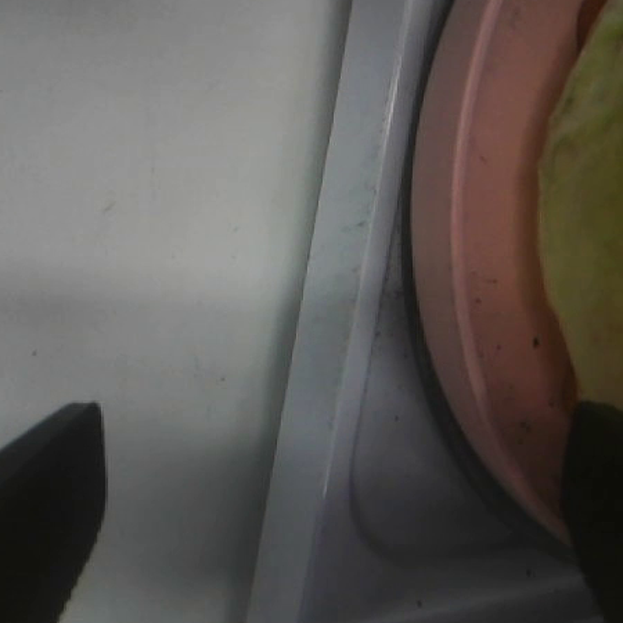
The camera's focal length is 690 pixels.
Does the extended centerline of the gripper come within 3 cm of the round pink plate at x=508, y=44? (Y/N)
N
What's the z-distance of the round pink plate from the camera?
17.5 cm
